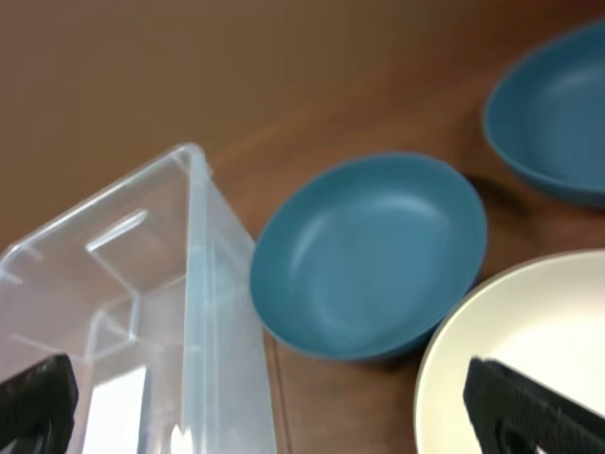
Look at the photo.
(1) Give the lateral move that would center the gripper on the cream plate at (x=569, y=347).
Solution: 18 cm to the right.
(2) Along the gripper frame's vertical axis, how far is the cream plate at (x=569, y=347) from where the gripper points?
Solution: 11 cm down.
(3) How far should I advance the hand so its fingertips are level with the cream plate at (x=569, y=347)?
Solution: 13 cm.
